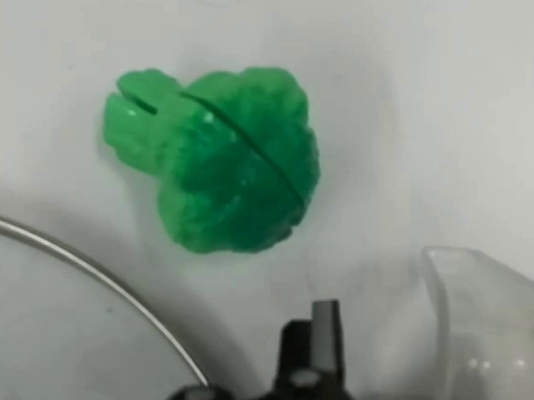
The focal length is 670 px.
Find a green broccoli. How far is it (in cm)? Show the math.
Position in the image: (216, 136)
Endpoints: (209, 73), (213, 250)
Size in the image = √((213 − 209)² + (250 − 73)²) = 177 px
Real size ≈ 4.3 cm
Distance from the camera = focal length × real size / size in the image = 670 × 4.3 / 177 = 16.3 cm
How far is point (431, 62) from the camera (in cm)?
20.4
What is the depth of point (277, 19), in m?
0.202
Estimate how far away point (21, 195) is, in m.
0.204
